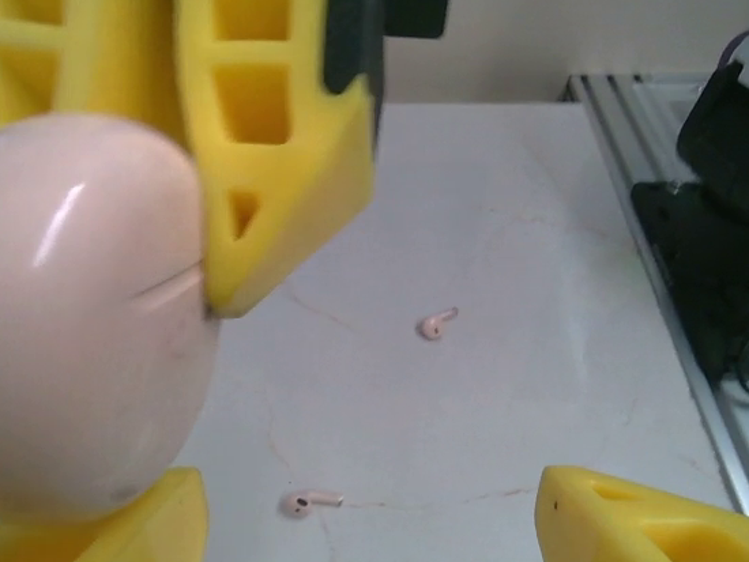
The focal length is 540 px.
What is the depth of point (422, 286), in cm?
41.2
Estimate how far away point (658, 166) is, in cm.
49.9
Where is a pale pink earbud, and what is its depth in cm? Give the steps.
Pixel: (297, 504)
Edge pixels: (281, 504), (341, 504)
Apparent size = 341 − 281 = 60 px
Actual size ≈ 3.5 cm
Depth = focal length × actual size / apparent size = 540 × 3.5 / 60 = 31.5 cm
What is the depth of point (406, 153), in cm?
53.0
